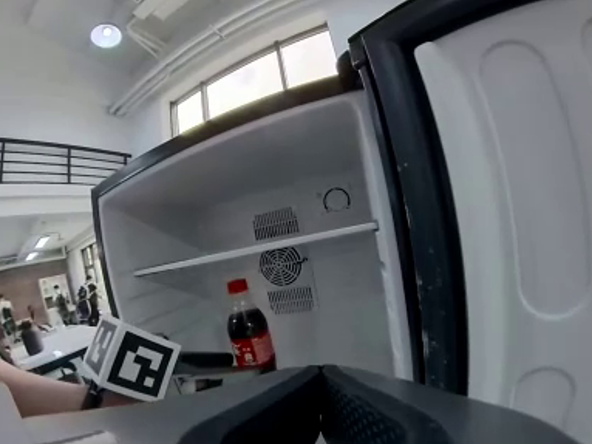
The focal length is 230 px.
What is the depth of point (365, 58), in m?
0.128
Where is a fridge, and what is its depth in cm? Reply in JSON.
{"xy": [529, 144], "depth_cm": 8.5}
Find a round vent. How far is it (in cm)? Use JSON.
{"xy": [278, 265], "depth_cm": 41.8}
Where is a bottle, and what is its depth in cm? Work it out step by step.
Location: (248, 322)
Opposite edges: (229, 331), (267, 321)
Size in the image = sqrt((267 - 229)^2 + (331 - 321)^2) = 39 px
True size: about 5.6 cm
Distance = focal length * true size / size in the image = 230 * 5.6 / 39 = 33.0 cm
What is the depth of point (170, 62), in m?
3.074
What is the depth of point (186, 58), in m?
3.045
